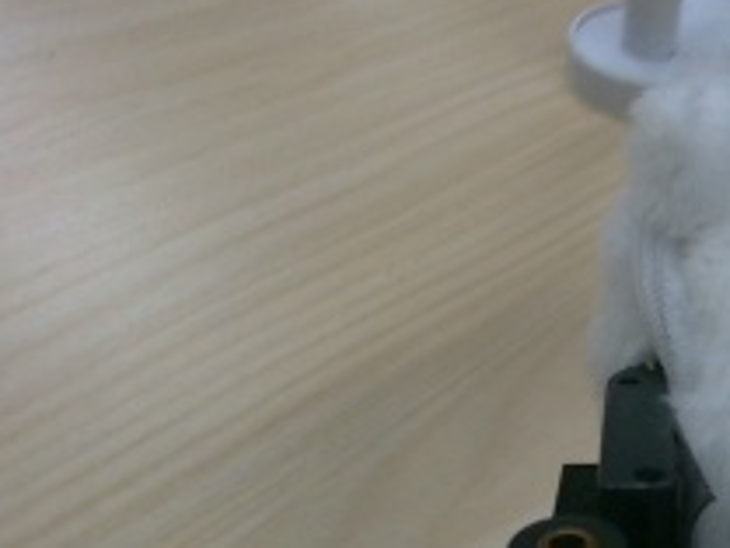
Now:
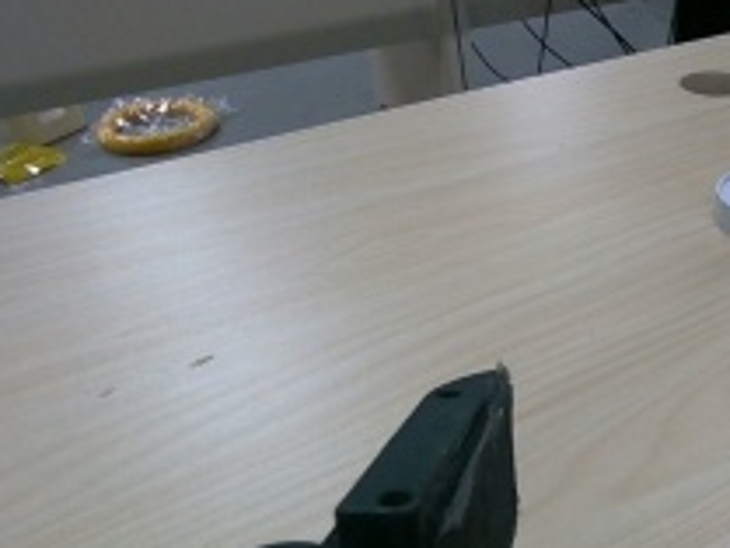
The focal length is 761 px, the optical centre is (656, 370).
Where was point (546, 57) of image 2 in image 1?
out of view
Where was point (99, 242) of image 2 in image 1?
out of view
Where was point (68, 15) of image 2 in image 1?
out of view
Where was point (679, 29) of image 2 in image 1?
out of view
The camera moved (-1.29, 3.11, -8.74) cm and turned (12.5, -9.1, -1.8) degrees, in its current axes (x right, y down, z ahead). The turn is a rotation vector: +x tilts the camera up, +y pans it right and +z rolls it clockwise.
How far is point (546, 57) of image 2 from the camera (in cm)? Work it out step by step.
In image 1: out of view, so can't triangulate
Estimated depth ≈ 189.5 cm
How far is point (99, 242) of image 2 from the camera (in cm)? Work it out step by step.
In image 1: out of view, so can't triangulate
Estimated depth ≈ 34.8 cm
